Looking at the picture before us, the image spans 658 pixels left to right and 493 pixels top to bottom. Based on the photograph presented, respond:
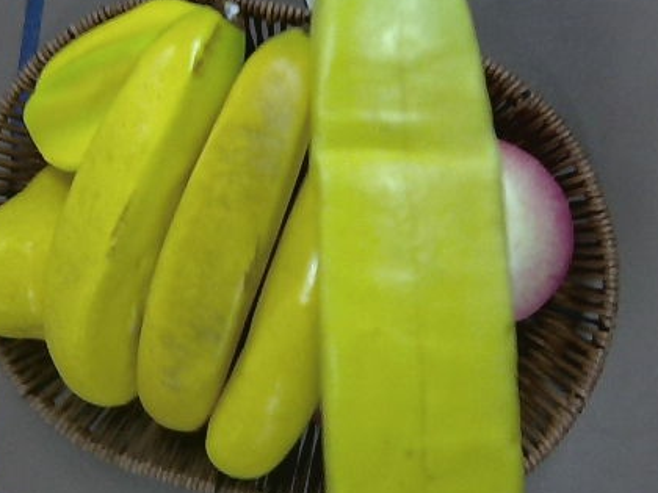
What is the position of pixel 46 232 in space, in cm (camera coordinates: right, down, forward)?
(-12.5, -0.7, 32.6)

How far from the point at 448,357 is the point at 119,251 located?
0.188 meters

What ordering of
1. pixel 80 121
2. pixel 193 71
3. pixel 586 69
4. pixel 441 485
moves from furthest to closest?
pixel 586 69 > pixel 80 121 > pixel 193 71 > pixel 441 485

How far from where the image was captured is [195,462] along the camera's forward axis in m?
0.359

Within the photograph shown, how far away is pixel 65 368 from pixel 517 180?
0.659 ft

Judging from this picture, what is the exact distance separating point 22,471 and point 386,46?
1.220ft

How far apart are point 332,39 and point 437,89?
0.071 ft

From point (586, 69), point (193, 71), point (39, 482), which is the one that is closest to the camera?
point (193, 71)

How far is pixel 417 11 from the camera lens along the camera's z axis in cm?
13.0

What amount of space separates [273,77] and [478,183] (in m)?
0.169

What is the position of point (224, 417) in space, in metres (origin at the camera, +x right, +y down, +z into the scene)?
(-0.042, 0.068, 0.298)

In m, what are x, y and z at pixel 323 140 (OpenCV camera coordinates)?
(-0.001, -0.020, 0.132)

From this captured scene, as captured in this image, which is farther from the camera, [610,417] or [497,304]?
[610,417]

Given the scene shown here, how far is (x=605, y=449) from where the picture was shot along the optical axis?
0.367 m

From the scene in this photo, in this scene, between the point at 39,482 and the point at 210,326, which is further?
the point at 39,482

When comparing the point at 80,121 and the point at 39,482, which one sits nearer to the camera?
the point at 80,121

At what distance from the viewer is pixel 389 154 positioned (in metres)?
0.129

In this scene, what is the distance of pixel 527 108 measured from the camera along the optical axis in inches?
12.51

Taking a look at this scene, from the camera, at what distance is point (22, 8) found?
394 millimetres

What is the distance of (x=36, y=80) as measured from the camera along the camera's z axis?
353mm

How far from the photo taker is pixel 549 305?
0.345 m

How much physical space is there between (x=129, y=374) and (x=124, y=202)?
7.8 centimetres

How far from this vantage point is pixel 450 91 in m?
0.129
